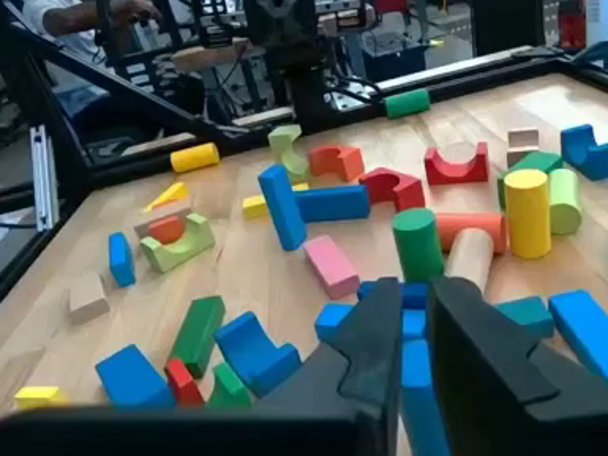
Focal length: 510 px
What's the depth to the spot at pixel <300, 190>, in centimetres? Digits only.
50.7

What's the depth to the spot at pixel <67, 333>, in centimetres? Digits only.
43.5

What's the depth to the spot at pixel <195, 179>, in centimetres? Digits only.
66.9

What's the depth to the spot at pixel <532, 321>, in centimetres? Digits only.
28.9

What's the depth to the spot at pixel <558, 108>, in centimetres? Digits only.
58.9

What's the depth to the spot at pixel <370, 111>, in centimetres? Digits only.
73.5

